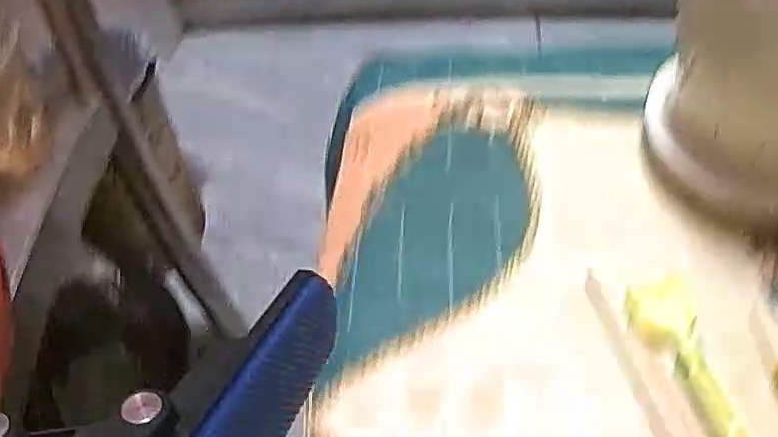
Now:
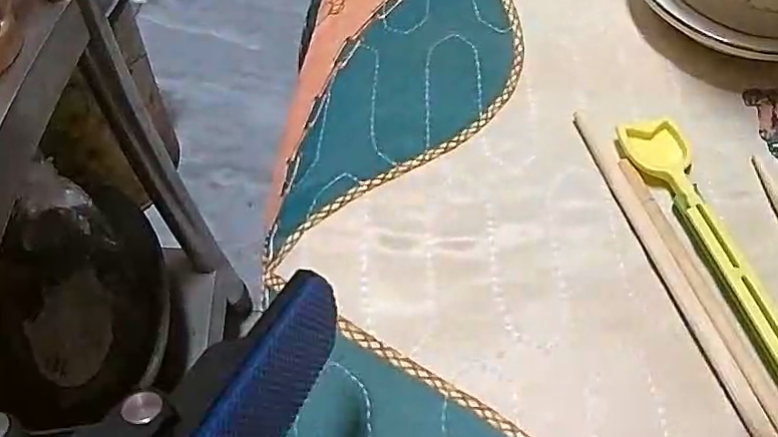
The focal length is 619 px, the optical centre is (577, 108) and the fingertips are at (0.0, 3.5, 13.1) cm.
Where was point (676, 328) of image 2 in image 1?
out of view
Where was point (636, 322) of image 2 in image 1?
out of view
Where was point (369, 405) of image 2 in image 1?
out of view
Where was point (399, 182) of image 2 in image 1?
[425, 342]
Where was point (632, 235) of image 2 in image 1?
[635, 392]
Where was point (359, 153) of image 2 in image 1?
[387, 311]
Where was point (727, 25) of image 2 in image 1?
[735, 177]
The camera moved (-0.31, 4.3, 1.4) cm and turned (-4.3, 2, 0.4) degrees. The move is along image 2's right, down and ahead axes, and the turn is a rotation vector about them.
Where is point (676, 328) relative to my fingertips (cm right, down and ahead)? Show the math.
Same point in image 1: out of view, so can't triangulate
Depth ≈ 17.1 cm
Right of the camera ≈ 2.9 cm
Down from the camera ≈ 6.4 cm
Offset = (right, down, depth) - fingertips = (2.9, 6.4, 17.1) - (0.0, 3.5, 13.1) = (2.9, 2.9, 4.0) cm
Would the fingertips close on that exact spot? no
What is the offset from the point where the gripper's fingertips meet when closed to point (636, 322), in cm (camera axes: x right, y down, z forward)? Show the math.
Same point in image 1: out of view, so can't triangulate
Depth ≈ 17.0 cm
Right of the camera ≈ 1.7 cm
Down from the camera ≈ 6.2 cm
Offset = (right, down, depth) - fingertips = (1.7, 6.2, 17.0) - (0.0, 3.5, 13.1) = (1.7, 2.7, 3.9) cm
Would the fingertips close on that exact spot? no
